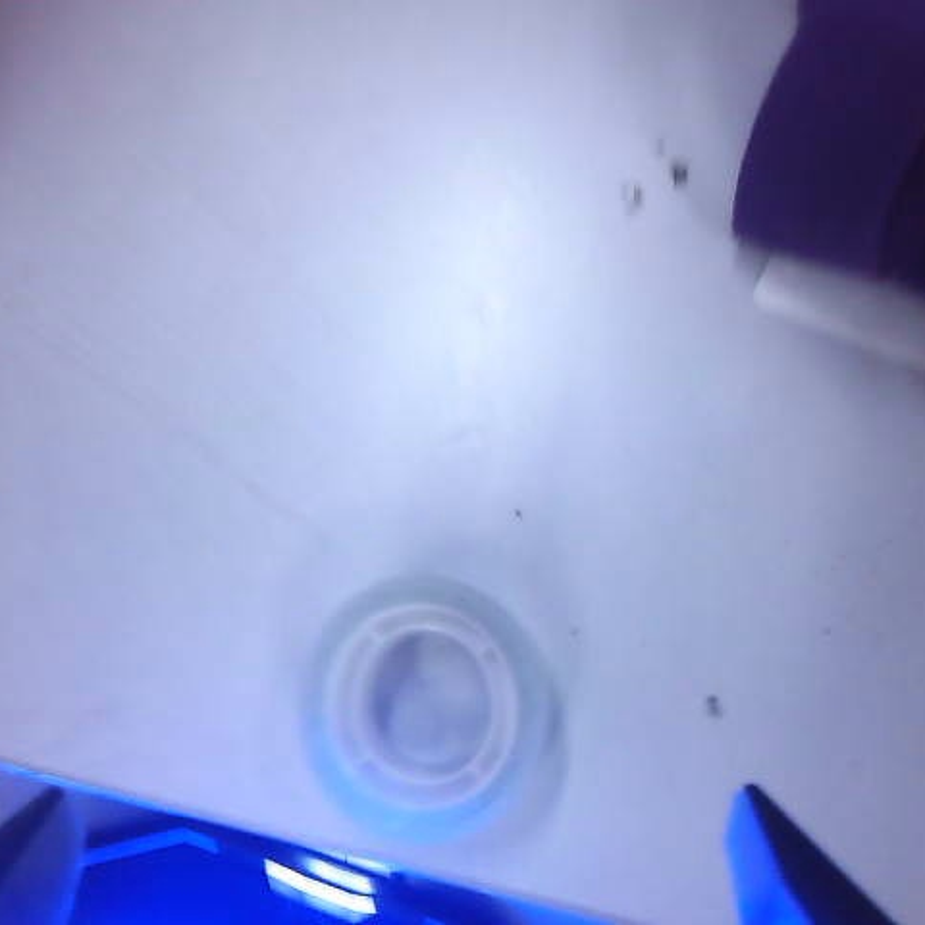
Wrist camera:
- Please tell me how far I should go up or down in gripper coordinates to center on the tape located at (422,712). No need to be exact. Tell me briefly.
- The gripper should go 2 inches down.
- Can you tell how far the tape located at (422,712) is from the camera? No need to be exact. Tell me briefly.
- That's 7 inches.
